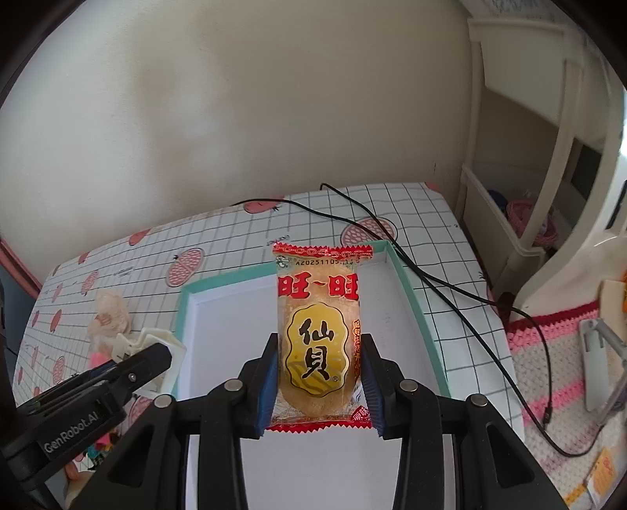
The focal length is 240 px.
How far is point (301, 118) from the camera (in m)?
0.32
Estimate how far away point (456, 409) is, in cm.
6.6
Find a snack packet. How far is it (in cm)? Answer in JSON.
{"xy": [321, 394], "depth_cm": 9.4}
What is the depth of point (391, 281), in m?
0.23
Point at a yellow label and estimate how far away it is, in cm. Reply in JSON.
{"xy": [316, 362], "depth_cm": 9.8}
